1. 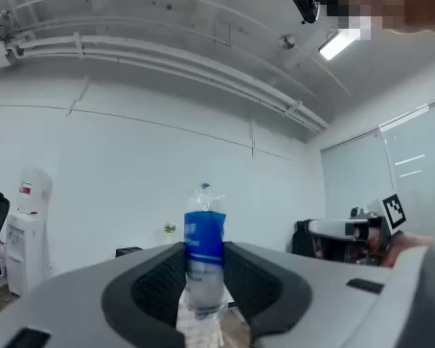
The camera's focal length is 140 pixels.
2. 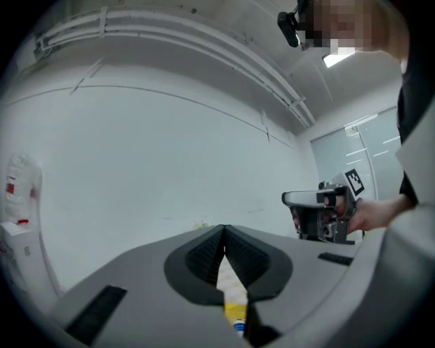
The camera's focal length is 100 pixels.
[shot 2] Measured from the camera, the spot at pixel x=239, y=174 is 100 cm away.
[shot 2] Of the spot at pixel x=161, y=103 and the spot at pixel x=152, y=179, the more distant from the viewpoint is the spot at pixel x=161, y=103.
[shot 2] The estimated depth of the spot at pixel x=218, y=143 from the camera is 97 cm.
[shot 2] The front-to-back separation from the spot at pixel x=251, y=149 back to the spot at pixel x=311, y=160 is 64 cm.
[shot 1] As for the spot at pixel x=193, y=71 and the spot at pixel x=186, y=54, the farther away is the spot at pixel x=193, y=71.
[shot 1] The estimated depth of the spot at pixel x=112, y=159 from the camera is 128 cm.
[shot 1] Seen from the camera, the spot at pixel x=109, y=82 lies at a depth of 141 cm.
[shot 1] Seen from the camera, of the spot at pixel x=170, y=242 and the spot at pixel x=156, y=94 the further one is the spot at pixel x=156, y=94.
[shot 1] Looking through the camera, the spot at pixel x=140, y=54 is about 117 cm away.
